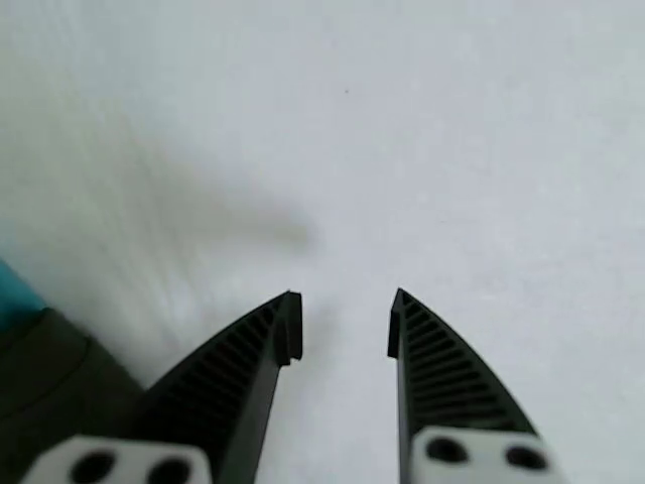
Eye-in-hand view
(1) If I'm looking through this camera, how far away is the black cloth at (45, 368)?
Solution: 5.7 in
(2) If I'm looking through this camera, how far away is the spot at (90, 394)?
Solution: 5.9 in
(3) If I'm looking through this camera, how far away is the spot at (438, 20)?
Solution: 4.7 in
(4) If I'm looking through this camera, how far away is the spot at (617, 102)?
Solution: 5.1 in
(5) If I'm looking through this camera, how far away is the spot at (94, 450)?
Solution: 2.9 in
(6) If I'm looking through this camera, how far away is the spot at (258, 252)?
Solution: 5.8 in
